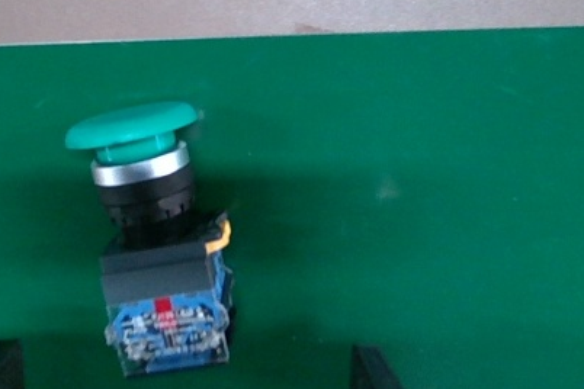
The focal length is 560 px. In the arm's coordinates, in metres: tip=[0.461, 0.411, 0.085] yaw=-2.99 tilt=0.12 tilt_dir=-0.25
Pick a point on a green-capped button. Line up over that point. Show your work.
Green-capped button: at (132, 134)
Where the gripper would land: (191, 359)
Gap right in the image ≈ -0.015 m
Gap up in the image ≈ 0.067 m
Image right, in the arm's axes = (cos(yaw), sin(yaw)) = (cos(-2.99), sin(-2.99)) = (-0.989, -0.151)
Image up, in the arm's axes = (-sin(yaw), cos(yaw)) = (0.151, -0.989)
Move = gap right × image right + gap up × image up = -0.015 × (-0.989, -0.151) + 0.067 × (0.151, -0.989) = (0.025, -0.064) m
Goal = tip + move = (0.461, 0.411) + (0.025, -0.064) = (0.486, 0.347) m
Length of the move = √(0.025² + (-0.064)²) = 0.069 m
Lined up to begin with (within 0.02 m)? 0.069 ≥ 0.02, so no
